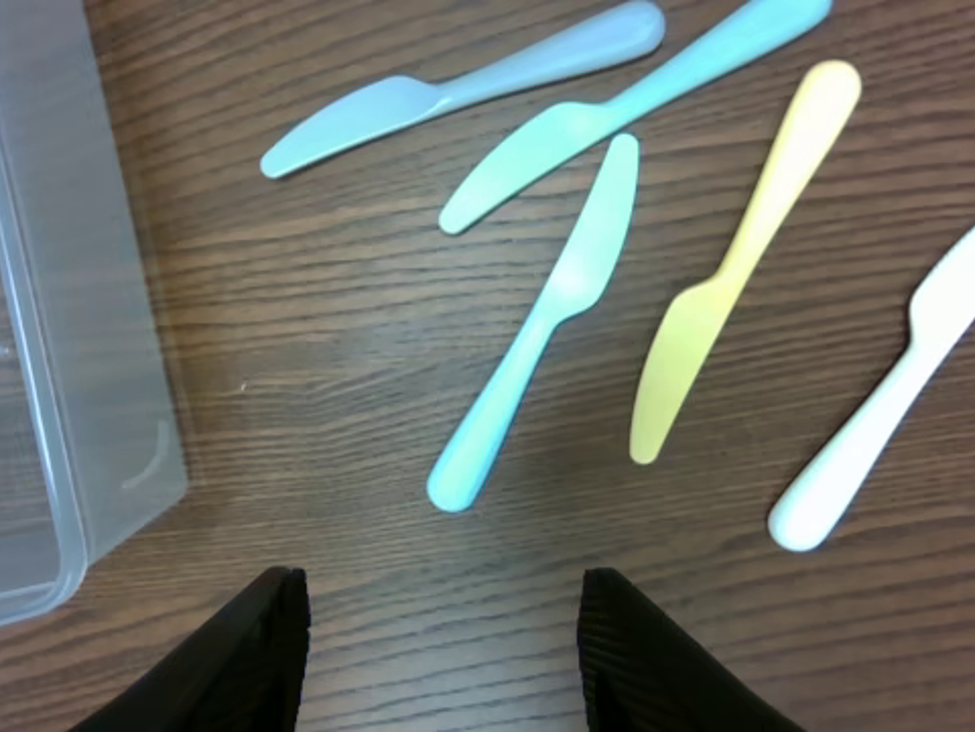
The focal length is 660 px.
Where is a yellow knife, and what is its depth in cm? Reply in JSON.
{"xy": [827, 98], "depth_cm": 25.3}
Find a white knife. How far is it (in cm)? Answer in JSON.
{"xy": [961, 283], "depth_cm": 25.3}
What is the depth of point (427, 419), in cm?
29.0
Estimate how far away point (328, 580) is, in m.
0.301
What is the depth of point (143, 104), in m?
0.296
